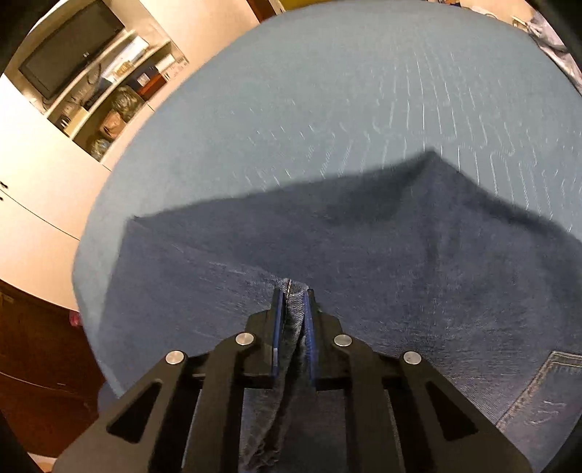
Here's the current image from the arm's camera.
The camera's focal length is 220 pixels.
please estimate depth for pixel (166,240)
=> 0.235 meters.
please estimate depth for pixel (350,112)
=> 0.223 meters.
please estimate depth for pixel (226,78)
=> 0.427 meters.
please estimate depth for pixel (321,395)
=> 0.115 meters.
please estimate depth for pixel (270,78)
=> 0.334 meters.
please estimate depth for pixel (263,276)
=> 0.164 meters.
